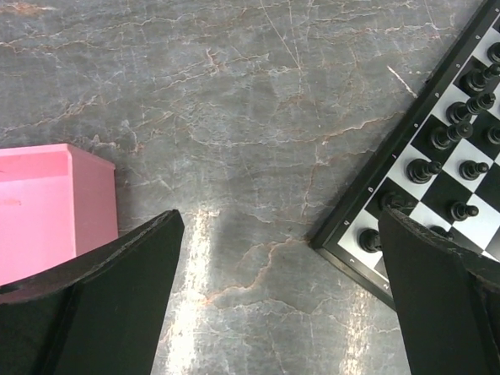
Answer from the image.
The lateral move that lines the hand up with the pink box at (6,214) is 8.0in left.
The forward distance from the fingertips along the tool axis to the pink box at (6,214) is 2.6in.
